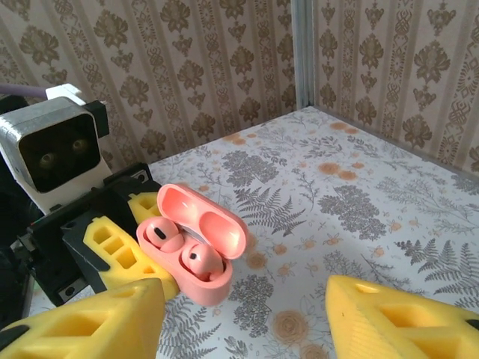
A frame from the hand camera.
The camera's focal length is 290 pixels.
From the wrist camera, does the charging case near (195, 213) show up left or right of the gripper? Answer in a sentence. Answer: The charging case near (195, 213) is positioned to the gripper's left.
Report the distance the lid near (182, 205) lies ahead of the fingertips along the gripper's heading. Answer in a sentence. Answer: In the pointing direction, the distance still to close between the jaws and the lid near (182, 205) is 73 mm.
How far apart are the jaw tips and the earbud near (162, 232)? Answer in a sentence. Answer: The distance from the fingertips to the earbud near (162, 232) is 73 mm.
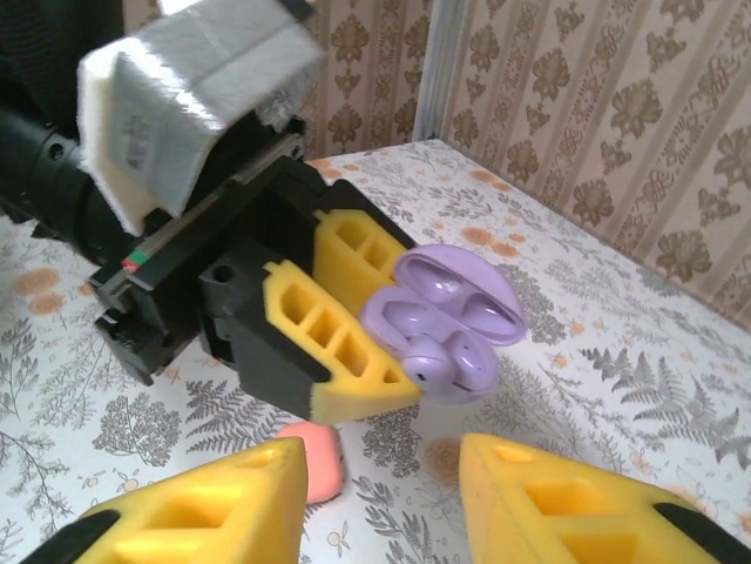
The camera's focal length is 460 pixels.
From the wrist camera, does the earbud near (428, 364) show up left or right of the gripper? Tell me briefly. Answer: The earbud near (428, 364) is positioned to the gripper's right.
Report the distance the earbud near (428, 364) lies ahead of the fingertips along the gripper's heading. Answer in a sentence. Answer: In the pointing direction, the distance still to close between the jaws and the earbud near (428, 364) is 36 mm.
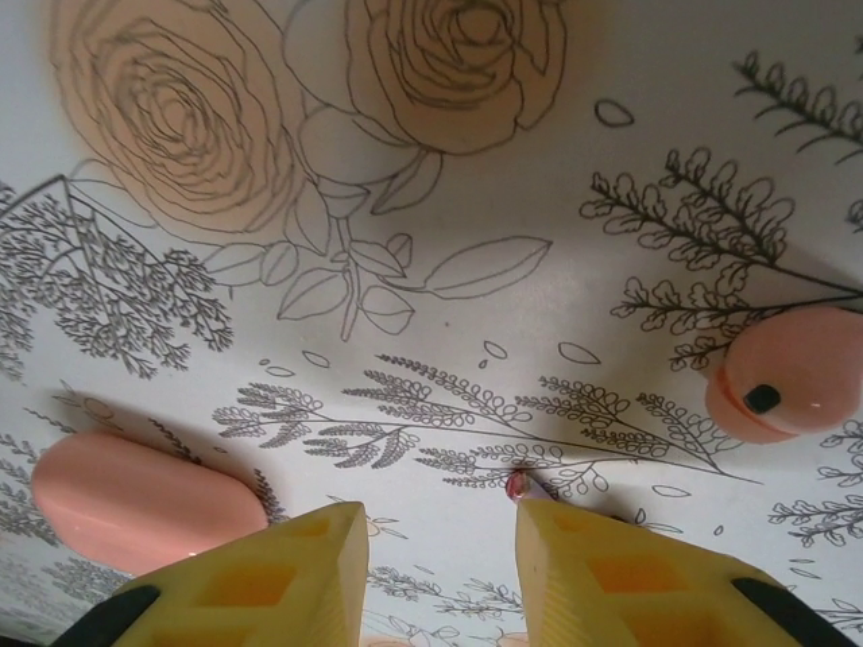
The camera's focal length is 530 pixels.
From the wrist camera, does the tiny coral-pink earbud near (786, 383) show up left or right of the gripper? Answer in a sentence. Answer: The tiny coral-pink earbud near (786, 383) is positioned to the gripper's right.
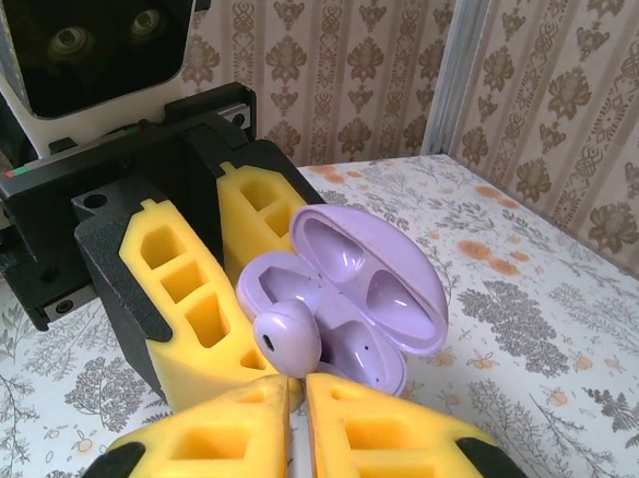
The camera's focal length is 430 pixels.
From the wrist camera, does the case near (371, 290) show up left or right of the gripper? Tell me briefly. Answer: The case near (371, 290) is positioned to the gripper's right.
